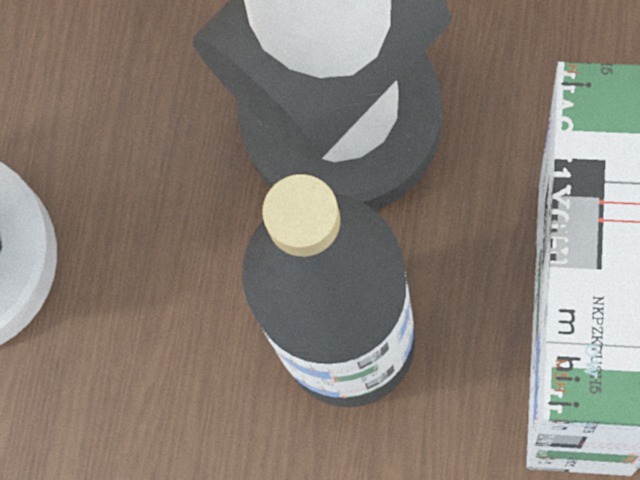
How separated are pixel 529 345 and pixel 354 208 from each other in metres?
0.223

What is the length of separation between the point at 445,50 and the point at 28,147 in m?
0.254

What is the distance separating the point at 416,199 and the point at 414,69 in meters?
0.076

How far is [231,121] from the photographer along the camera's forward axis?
1.030 metres

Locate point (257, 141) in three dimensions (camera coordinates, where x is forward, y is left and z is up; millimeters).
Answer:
(989, 35, 56)

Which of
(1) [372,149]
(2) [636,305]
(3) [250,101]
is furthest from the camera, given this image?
(1) [372,149]

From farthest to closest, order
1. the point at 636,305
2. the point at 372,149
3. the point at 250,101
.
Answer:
the point at 372,149 → the point at 250,101 → the point at 636,305

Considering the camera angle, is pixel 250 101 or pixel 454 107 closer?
pixel 250 101

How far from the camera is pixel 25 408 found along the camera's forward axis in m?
1.000

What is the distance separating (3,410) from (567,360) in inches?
14.85

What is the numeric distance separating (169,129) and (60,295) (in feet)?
0.384

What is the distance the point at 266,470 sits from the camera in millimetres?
980

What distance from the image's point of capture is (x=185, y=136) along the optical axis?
1.030 metres

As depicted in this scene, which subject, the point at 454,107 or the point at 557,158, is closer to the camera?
the point at 557,158

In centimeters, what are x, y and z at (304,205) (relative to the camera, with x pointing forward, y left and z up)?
(70.2, 0.6, 1.4)

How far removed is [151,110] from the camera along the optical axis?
3.396 ft

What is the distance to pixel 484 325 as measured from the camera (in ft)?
3.245

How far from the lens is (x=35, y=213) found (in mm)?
991

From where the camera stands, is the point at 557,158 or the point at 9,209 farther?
the point at 9,209

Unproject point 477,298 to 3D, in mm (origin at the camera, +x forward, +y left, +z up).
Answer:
(993, -90, -33)

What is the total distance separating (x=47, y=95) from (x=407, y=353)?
27.6cm

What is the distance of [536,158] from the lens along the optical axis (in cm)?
100.9

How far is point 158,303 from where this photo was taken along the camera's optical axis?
100.8 cm
